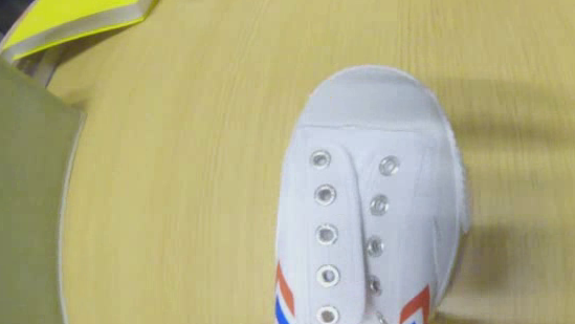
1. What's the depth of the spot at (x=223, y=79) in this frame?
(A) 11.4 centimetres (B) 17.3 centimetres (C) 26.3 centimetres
C
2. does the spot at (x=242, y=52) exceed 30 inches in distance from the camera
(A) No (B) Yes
A
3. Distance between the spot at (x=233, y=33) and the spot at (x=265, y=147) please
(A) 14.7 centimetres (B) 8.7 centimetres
A
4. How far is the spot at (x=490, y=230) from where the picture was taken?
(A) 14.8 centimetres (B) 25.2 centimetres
A
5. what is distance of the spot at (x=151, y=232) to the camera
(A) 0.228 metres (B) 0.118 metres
A
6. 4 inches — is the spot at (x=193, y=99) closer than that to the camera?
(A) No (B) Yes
A
